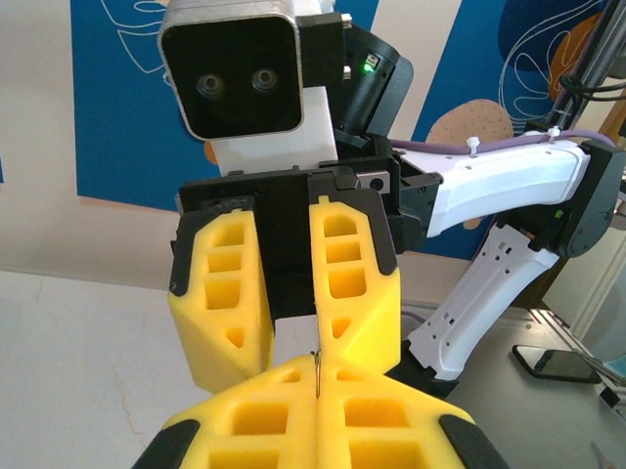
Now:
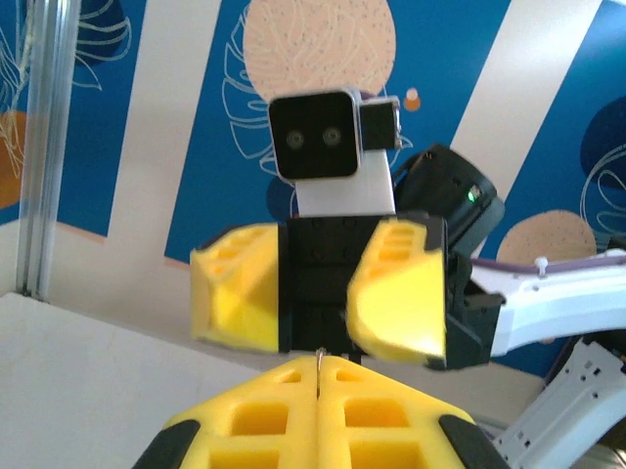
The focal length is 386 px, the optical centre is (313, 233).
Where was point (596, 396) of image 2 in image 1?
[507, 271]
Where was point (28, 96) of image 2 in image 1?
out of view
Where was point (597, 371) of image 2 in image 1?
[508, 250]
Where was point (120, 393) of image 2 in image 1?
[60, 341]
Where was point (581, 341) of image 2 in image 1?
[495, 225]
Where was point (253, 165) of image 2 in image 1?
[157, 80]
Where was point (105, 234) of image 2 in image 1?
[1, 180]
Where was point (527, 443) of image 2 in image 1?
[452, 321]
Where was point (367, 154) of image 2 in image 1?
moved
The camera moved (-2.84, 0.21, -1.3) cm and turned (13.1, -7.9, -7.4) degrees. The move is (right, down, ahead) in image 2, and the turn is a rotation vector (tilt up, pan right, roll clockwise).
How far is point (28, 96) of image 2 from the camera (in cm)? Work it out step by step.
In image 1: out of view, so can't triangulate
Estimated depth ≈ 60.8 cm
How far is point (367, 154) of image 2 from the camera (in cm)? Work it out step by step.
In image 1: it moved, so can't triangulate
Estimated depth ≈ 18.9 cm
